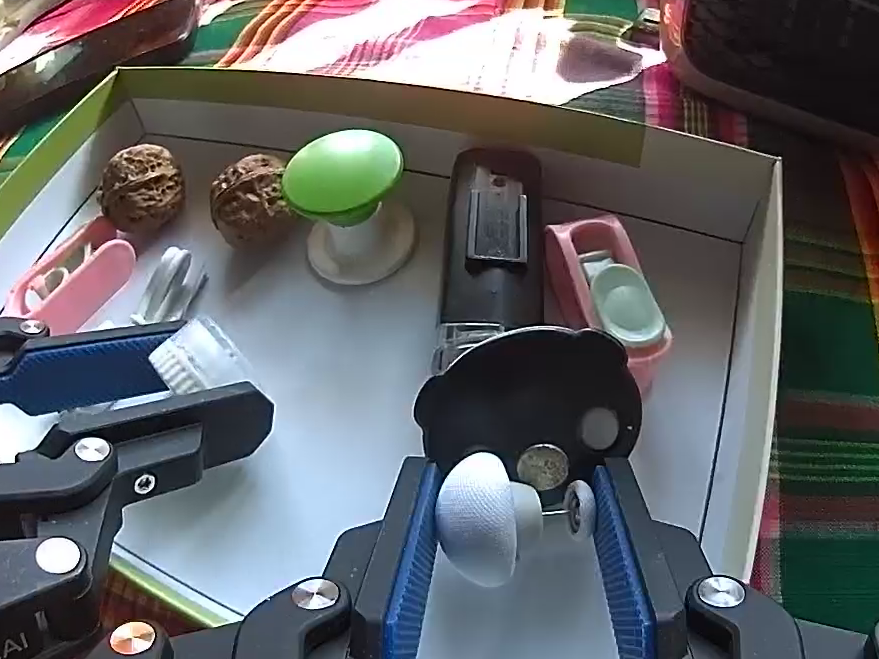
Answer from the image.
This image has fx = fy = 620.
<question>Which way should the pink case at x=608, y=282 slide to get closer to the centre of the photo, left or right?
[A] right
[B] left</question>
<answer>B</answer>
<question>The pink case at x=608, y=282 gets reached by a sideways scan starting at the image centre if the scan goes which way, left or right?
[A] left
[B] right</question>
<answer>B</answer>
